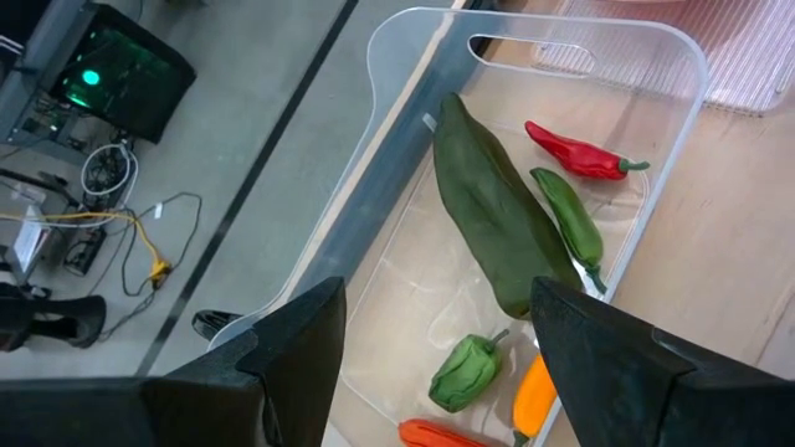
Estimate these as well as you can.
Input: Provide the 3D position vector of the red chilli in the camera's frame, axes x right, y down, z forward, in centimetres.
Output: (9.1, -3.3, 19.6)
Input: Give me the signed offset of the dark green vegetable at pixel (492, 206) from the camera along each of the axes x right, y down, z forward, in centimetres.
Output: (4.2, -1.0, 18.7)
